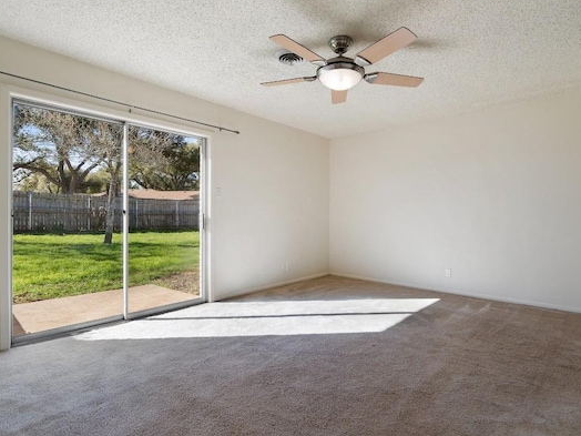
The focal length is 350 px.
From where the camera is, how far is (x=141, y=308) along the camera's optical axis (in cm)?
401

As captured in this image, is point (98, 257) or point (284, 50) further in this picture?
point (98, 257)

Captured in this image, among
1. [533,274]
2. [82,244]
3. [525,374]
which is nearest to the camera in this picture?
[525,374]

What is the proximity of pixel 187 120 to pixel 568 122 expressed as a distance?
4.54m

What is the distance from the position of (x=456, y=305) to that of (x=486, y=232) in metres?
1.12

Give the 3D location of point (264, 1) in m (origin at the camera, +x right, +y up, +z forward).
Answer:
(-0.18, 1.48, 2.36)

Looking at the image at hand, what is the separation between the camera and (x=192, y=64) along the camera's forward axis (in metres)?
3.38

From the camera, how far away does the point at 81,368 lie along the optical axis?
8.70ft

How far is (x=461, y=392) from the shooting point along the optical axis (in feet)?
7.32

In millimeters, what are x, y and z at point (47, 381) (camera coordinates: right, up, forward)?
(-1669, -1119, 2472)

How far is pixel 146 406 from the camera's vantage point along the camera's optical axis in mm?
2140

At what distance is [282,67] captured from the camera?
337 centimetres

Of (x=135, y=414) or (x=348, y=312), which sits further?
(x=348, y=312)

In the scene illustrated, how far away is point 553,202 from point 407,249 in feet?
6.53

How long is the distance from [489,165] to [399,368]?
327cm

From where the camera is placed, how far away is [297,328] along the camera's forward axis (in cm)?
349

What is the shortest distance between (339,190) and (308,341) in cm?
360

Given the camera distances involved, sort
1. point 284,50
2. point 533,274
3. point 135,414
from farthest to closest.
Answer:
point 533,274 > point 284,50 > point 135,414

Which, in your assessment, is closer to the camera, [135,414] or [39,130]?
[135,414]

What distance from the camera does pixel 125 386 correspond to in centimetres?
238

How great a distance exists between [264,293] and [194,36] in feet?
11.1

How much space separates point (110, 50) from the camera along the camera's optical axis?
313 cm

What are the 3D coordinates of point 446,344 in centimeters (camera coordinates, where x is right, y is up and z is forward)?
(137, -111, 303)
